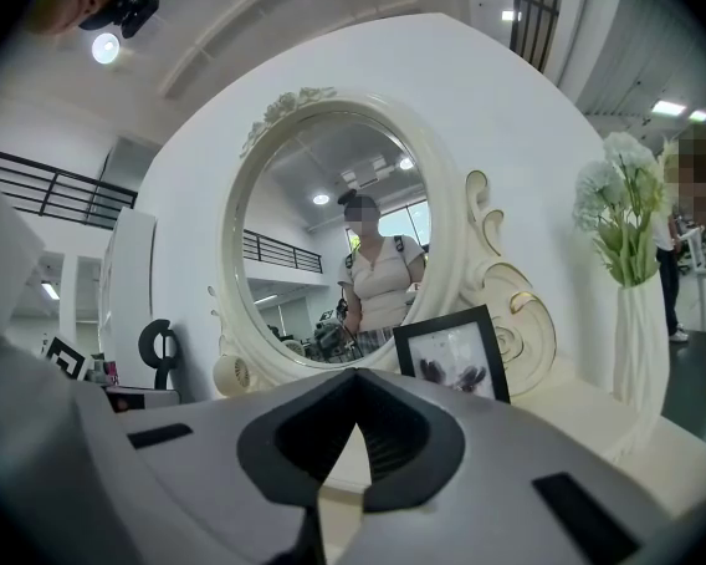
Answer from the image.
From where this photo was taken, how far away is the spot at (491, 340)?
176 mm from the camera.

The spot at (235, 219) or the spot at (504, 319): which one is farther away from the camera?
That's the spot at (235, 219).

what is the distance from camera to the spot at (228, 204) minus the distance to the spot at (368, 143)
Around 85 mm deeper.

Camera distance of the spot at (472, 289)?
That's 213 mm.

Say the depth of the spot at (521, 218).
Its depth is about 203 mm.

